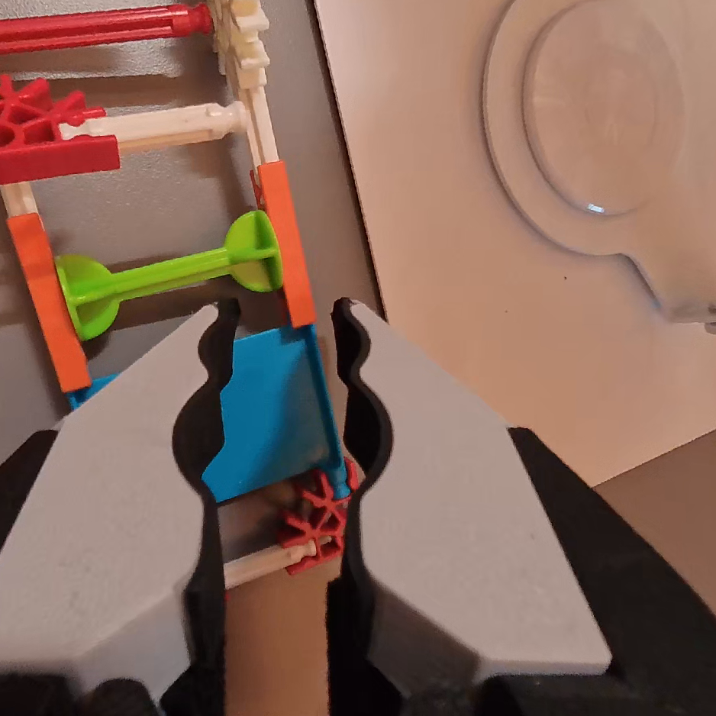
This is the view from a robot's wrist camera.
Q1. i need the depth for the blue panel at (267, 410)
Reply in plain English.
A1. Along the camera's viewing axis, the blue panel at (267, 410) is 15.0 cm out.

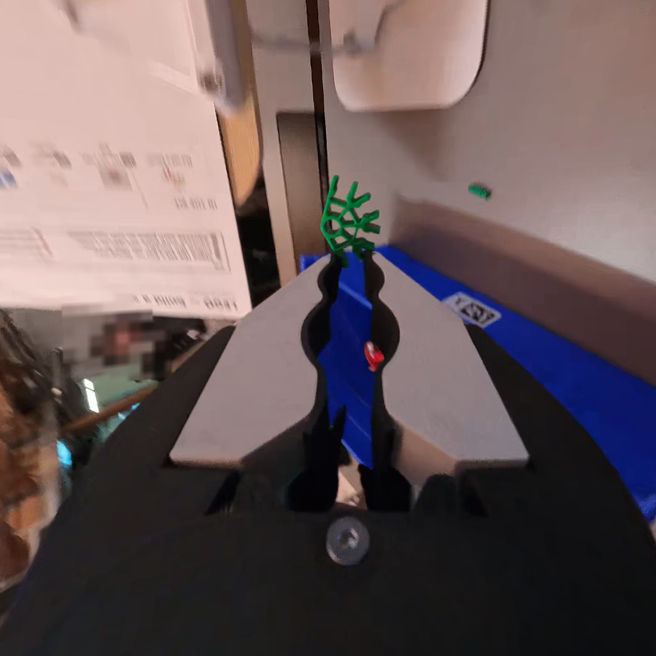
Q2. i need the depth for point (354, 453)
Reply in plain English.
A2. Along the camera's viewing axis, point (354, 453) is 40.7 cm out.

